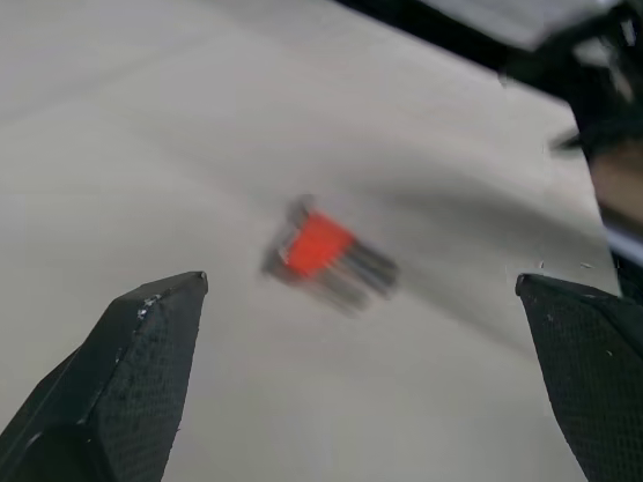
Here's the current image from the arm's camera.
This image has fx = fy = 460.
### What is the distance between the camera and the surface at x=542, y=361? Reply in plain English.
In this image, the depth of the surface at x=542, y=361 is roughly 93 millimetres.

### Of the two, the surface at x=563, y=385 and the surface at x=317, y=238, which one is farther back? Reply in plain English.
Ranking the surface at x=563, y=385 and the surface at x=317, y=238 by depth, the farther comes out as the surface at x=317, y=238.

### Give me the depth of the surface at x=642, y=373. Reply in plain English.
The camera's distance to the surface at x=642, y=373 comes out to 62 millimetres.

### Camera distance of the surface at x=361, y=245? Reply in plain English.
The camera's distance to the surface at x=361, y=245 comes out to 273 millimetres.

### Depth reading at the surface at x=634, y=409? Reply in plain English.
The distance between the lens and the surface at x=634, y=409 is 64 millimetres.

